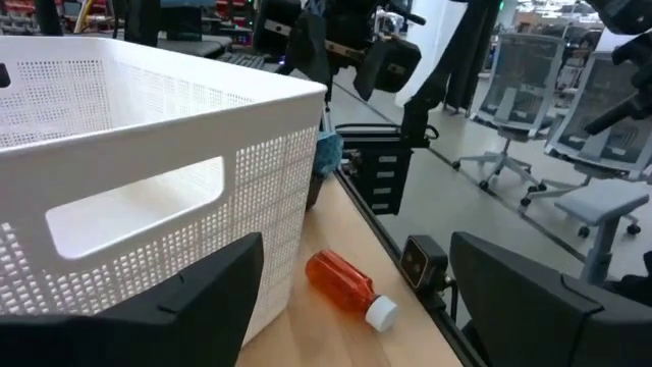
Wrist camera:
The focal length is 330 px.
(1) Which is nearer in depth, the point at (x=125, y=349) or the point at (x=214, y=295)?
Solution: The point at (x=125, y=349).
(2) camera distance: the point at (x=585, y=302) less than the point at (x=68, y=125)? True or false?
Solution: True.
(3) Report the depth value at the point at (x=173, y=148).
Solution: Approx. 6.0 in.
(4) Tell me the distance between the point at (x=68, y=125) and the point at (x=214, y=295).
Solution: Approx. 16.4 in.
